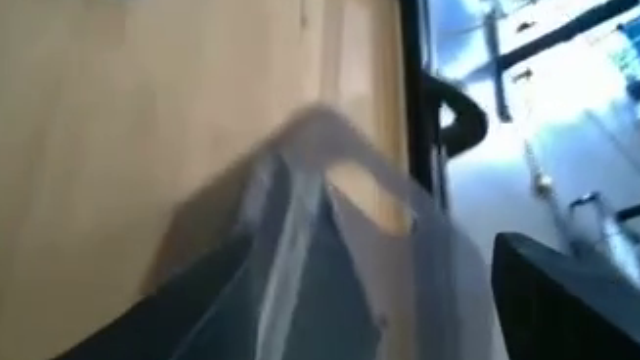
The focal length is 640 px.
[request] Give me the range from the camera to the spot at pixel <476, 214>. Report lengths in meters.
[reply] roughly 2.39 m
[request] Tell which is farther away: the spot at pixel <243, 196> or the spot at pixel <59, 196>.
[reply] the spot at pixel <243, 196>
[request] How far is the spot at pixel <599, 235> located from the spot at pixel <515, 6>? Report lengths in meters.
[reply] roughly 1.36 m
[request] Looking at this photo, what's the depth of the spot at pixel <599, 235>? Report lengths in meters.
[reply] roughly 3.01 m
